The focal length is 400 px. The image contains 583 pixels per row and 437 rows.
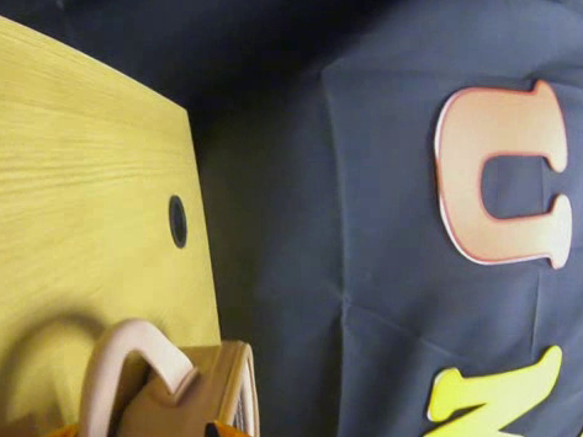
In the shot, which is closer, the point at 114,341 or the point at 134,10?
the point at 114,341

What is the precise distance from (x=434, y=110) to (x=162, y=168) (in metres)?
0.34

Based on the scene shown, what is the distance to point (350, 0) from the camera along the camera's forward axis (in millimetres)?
417

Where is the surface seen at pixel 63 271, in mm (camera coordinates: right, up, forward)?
(-96, -25, 144)

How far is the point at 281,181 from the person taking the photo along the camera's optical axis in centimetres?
46.6

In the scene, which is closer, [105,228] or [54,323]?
[54,323]

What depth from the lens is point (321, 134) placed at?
1.498ft

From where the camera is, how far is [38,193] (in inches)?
5.15

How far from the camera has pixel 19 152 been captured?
0.392ft

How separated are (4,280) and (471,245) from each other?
0.51 meters

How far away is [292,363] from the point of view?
506 mm

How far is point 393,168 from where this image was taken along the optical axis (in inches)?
18.33

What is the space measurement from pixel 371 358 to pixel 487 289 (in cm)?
19.9

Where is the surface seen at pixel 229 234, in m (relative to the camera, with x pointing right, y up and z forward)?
(-0.076, -0.022, 0.477)

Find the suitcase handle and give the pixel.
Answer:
(114, 430)

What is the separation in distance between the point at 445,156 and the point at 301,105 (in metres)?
0.19

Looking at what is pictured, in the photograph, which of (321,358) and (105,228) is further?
(321,358)

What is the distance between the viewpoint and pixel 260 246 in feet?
1.57
